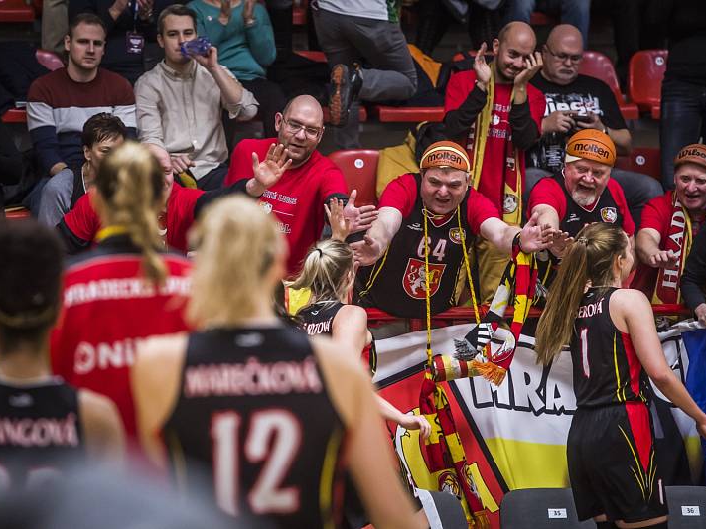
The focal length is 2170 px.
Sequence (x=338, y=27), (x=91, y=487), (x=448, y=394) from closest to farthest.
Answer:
(x=91, y=487)
(x=448, y=394)
(x=338, y=27)

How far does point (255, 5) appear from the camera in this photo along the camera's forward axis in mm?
15016

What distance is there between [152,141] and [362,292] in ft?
6.04

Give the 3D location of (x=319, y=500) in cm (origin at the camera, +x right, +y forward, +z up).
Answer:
(-8, 510, -55)

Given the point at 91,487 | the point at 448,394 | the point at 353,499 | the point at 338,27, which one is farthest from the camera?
the point at 338,27

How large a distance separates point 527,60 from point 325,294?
4.71 metres

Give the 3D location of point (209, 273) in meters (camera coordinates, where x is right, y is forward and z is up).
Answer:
(-0.33, 4.93, -0.02)

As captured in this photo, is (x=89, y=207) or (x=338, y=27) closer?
(x=89, y=207)

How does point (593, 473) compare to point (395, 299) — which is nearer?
point (593, 473)

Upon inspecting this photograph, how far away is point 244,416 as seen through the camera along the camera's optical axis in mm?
4946

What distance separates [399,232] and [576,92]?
355 cm

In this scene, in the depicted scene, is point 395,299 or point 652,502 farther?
point 395,299

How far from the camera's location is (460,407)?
38.4 ft

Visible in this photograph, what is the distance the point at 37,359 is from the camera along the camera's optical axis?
5118mm

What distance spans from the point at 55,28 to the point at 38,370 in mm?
11115

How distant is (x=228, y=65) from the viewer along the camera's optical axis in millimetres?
14985

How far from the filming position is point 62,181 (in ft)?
40.1

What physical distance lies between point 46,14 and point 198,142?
2648 millimetres

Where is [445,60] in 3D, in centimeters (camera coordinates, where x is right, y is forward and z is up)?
(79, 1866, 176)

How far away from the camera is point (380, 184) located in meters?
14.2

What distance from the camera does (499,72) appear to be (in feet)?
45.5

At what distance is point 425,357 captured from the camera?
463 inches

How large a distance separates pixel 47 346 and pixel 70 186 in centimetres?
713
